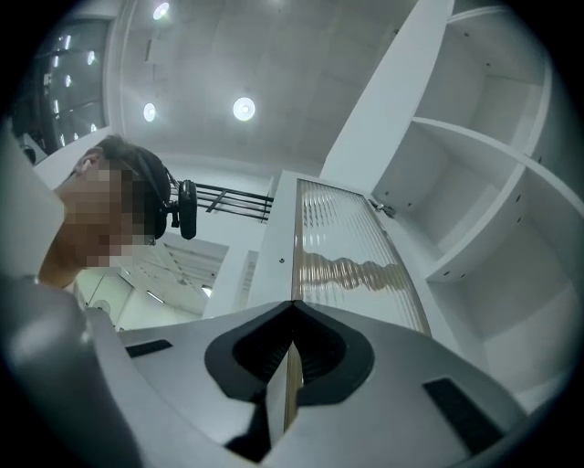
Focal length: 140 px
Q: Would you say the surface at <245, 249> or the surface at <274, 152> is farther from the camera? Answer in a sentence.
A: Comparing how far the surface at <245, 249> and the surface at <274, 152> are from the camera, the farther is the surface at <274, 152>.
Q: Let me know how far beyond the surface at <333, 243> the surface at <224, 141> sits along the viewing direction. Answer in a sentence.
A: Taking the surface at <333, 243> as the reference, the surface at <224, 141> is farther away by 3.25m.
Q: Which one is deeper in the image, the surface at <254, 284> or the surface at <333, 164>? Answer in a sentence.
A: Of the pair the surface at <333, 164> and the surface at <254, 284>, the one farther out is the surface at <333, 164>.
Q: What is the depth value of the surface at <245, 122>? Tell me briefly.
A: The surface at <245, 122> is at a depth of 3.17m.
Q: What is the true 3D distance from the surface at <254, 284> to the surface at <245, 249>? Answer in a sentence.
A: In the real scene, the surface at <254, 284> and the surface at <245, 249> are separated by 1.30m, point to point.
